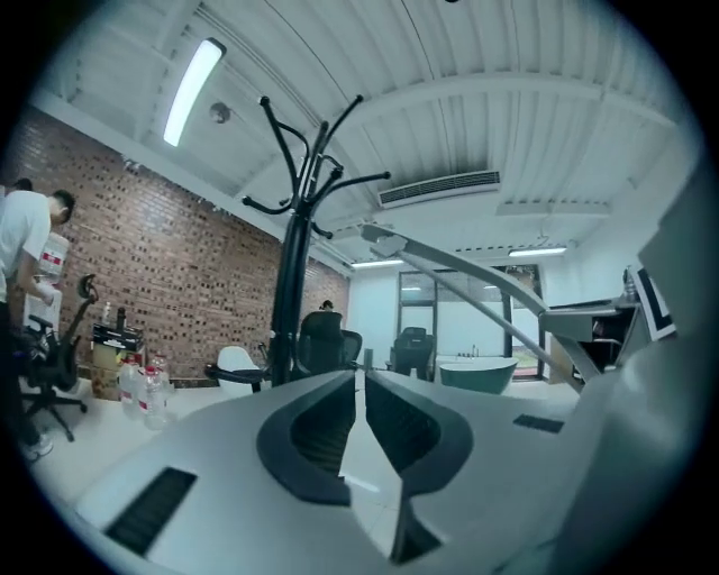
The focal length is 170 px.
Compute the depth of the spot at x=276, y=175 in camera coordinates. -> approximately 2.95 metres
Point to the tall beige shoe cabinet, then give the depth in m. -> no tall beige shoe cabinet in this image
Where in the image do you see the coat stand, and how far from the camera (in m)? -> x=294, y=264, 0.49 metres
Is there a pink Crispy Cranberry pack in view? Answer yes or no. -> no
